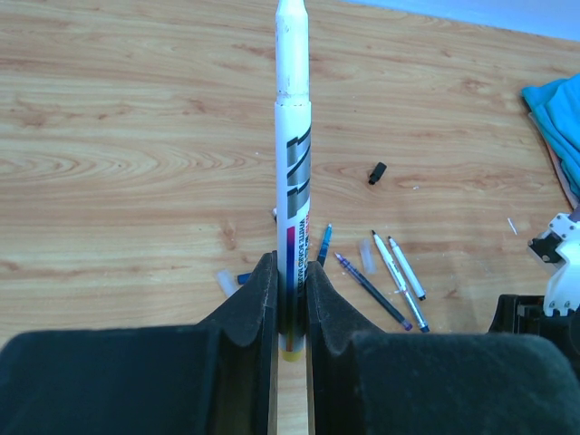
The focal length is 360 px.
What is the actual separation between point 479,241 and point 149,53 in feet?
1.683

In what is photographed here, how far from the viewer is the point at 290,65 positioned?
0.086m

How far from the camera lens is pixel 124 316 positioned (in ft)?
1.137

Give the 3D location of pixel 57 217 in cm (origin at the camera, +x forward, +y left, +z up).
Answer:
(36.5, 24.8, 0.4)

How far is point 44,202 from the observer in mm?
367

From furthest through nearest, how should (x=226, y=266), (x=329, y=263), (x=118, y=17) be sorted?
(x=118, y=17) > (x=329, y=263) > (x=226, y=266)

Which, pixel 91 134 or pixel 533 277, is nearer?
pixel 91 134

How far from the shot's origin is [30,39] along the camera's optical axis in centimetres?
43.1

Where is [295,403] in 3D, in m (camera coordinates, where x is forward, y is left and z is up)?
(0.355, 0.000, -0.185)

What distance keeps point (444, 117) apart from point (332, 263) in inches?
12.48

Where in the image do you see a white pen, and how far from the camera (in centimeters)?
[292,136], 9.3 centimeters

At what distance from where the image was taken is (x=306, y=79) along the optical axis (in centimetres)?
8.9

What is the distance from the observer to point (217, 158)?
434 millimetres

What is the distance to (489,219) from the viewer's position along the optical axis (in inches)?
19.71

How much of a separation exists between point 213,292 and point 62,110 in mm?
278

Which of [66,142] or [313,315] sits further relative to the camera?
[66,142]

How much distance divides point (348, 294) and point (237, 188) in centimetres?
18.0

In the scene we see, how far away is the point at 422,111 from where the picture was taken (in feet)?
1.796
